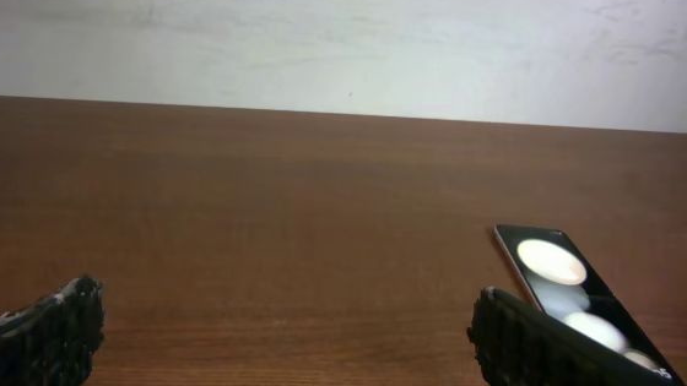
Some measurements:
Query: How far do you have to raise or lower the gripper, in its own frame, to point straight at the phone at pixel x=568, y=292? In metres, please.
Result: Down by 0.168 m
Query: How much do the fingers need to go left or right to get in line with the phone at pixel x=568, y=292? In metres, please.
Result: Right by 0.229 m
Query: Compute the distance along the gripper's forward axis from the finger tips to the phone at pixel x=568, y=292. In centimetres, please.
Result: 18.0 cm
